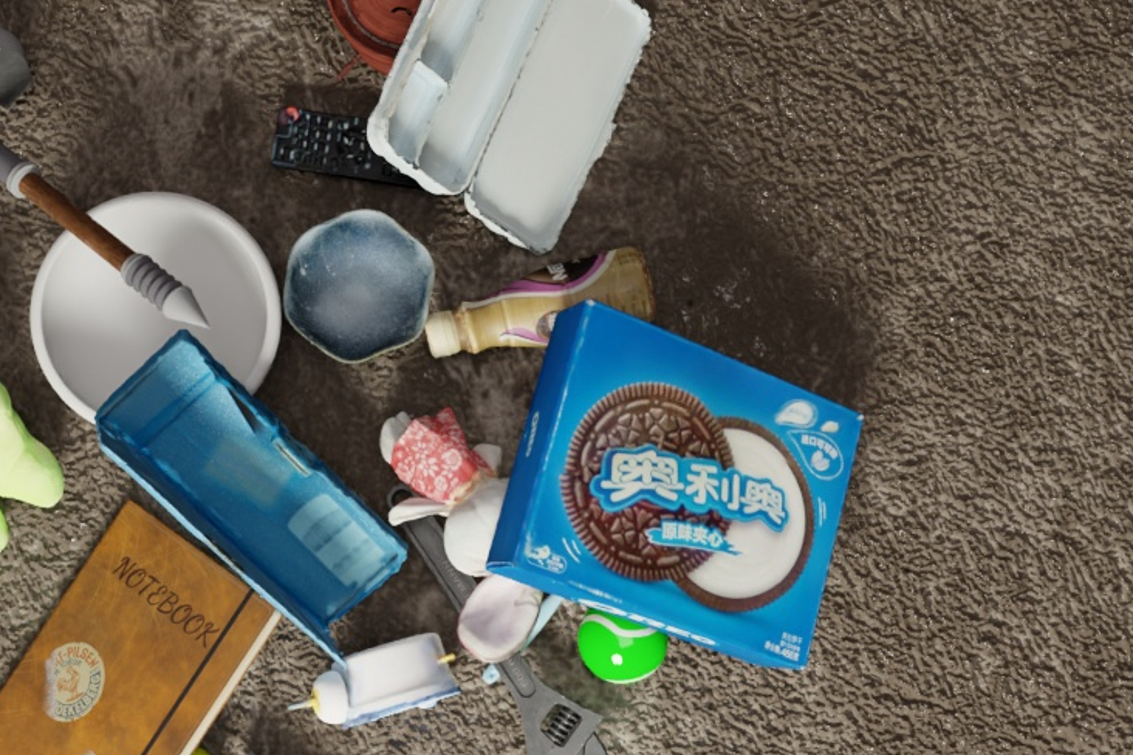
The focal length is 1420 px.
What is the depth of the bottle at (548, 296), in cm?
104.2
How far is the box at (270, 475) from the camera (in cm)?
96.7
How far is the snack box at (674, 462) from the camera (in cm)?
99.5
